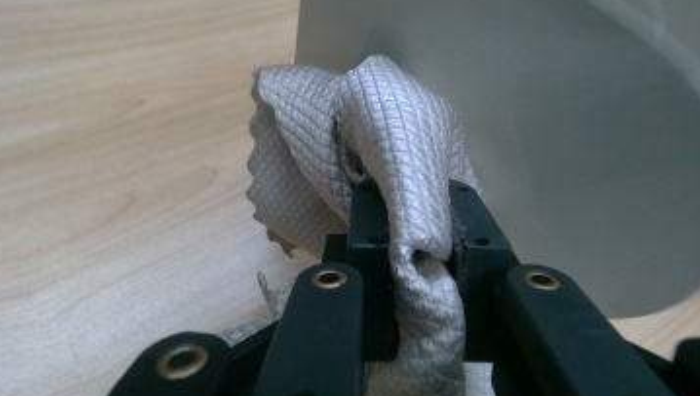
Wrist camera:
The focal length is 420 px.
Between the spot at pixel (225, 20) and the spot at pixel (96, 160), the object deeper in the scene is the spot at pixel (225, 20).
The spot at pixel (256, 293) is at a depth of 8.2 inches.
The camera sees the spot at pixel (381, 231) at a depth of 3.3 inches.
